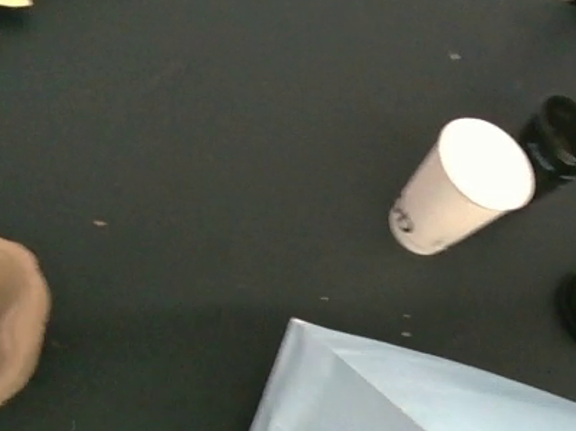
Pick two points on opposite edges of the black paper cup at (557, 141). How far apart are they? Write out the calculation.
Physical size ~ 7.8 cm
Edge pixels: (540, 107), (575, 177)
Size in the image = sqrt((575 - 540)**2 + (177 - 107)**2) = 78 px
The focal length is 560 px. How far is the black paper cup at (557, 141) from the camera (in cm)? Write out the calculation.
Distance = focal length * physical size / size in the image = 560 * 7.8 / 78 = 56.0 cm
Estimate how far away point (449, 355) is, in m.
0.503
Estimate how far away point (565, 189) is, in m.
0.672
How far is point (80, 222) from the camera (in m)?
0.410
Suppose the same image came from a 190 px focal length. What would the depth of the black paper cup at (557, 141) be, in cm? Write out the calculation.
Distance = focal length * physical size / size in the image = 190 * 7.8 / 78 = 19.0 cm
